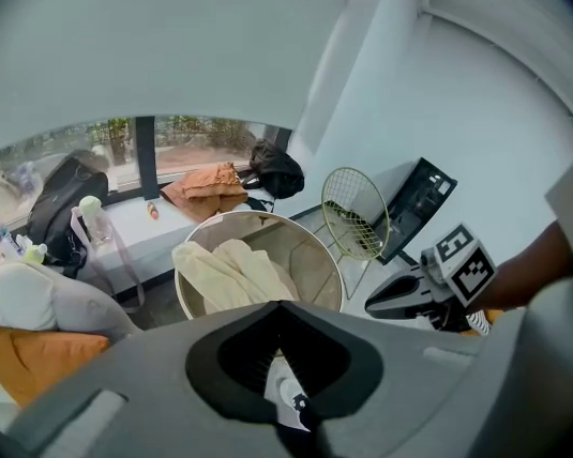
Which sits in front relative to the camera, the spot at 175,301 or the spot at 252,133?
spot at 175,301
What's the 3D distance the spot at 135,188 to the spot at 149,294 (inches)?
22
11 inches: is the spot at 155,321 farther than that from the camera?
yes
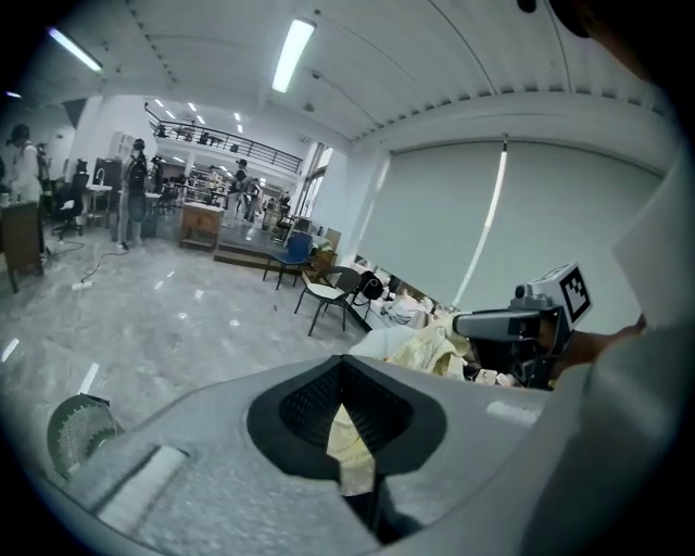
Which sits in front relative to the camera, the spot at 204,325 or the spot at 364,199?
spot at 204,325
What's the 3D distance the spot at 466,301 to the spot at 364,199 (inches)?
80
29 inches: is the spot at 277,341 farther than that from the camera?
yes
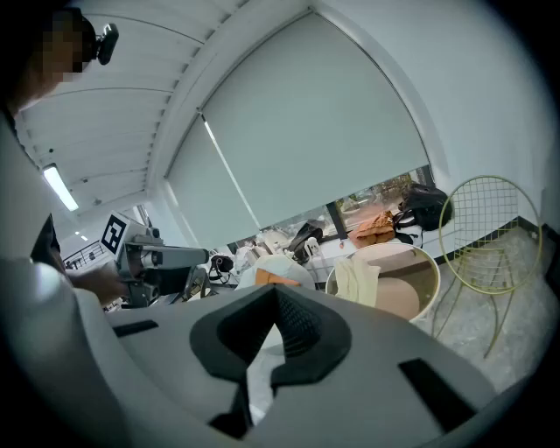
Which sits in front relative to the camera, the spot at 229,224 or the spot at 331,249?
spot at 331,249
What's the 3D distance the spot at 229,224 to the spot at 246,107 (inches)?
58
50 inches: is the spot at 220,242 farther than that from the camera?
yes
